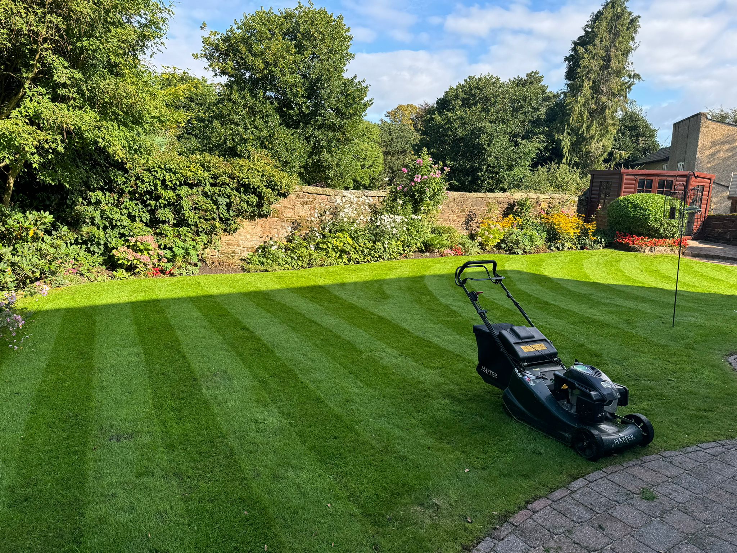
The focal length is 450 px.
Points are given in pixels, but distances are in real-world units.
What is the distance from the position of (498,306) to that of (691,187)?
15.5m

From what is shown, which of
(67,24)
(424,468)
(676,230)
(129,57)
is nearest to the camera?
(424,468)

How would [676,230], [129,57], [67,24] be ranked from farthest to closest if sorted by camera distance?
[676,230] > [129,57] > [67,24]

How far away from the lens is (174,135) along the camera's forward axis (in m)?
28.8

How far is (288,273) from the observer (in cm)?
1026

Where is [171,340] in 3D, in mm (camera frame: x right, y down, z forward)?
(-2538, 817, 5785)

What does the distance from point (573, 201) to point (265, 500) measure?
17.0 meters

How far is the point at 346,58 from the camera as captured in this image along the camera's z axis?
804 inches

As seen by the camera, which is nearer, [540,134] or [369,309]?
[369,309]

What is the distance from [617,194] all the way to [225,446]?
1836 cm

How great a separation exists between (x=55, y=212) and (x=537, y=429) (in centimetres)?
932

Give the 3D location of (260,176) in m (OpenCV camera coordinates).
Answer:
(-2.61, -2.43, 10.90)

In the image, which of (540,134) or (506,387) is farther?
(540,134)

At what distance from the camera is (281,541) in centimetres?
265

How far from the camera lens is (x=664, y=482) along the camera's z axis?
10.4ft

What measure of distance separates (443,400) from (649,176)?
17665 mm

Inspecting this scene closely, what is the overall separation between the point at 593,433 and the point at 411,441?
4.53ft

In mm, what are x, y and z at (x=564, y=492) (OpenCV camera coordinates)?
(1350, 1489, 3100)

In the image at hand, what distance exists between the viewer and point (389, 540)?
2.68 metres

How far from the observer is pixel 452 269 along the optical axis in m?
11.0

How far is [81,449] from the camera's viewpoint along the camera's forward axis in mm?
3461

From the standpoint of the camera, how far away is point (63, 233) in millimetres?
8586

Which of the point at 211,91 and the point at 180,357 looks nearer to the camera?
the point at 180,357
